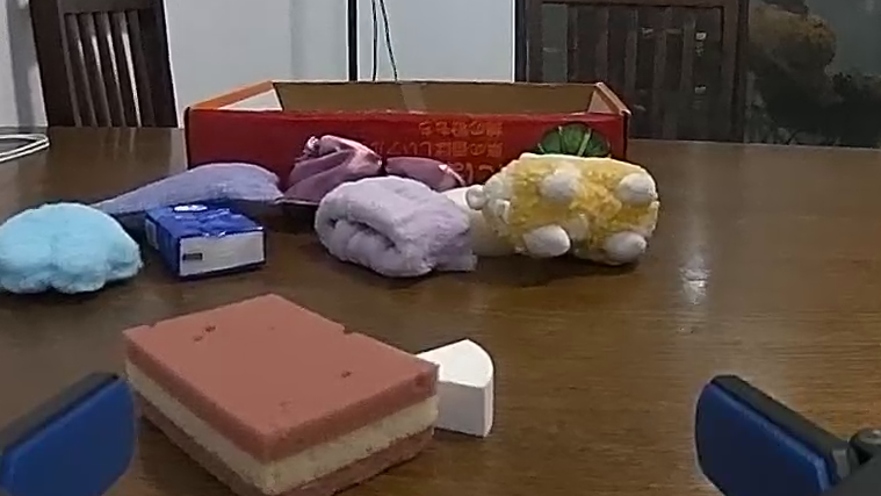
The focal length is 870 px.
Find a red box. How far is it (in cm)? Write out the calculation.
Position in the image: (470, 123)
Edges: (186, 131), (626, 131)
Apparent size = 626 − 186 = 440 px
Physical size ≈ 31.5 cm
Distance from the camera = focal length × physical size / apparent size = 870 × 31.5 / 440 = 62.3 cm
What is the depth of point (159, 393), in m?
0.28
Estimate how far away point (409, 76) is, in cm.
228.3
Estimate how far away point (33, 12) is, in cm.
110.1
